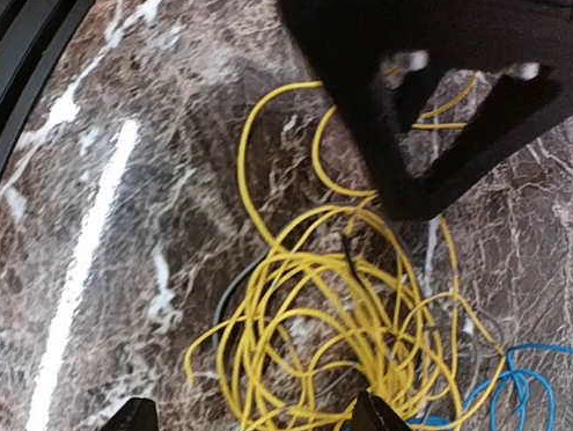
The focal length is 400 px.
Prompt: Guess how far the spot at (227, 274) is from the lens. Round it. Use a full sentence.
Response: The distance from the camera to the spot at (227, 274) comes out to 15 cm.

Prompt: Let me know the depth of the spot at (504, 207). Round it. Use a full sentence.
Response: Measured from the camera, the spot at (504, 207) is 19 cm away.

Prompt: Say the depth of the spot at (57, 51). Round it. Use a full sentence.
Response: Seen from the camera, the spot at (57, 51) lies at a depth of 15 cm.

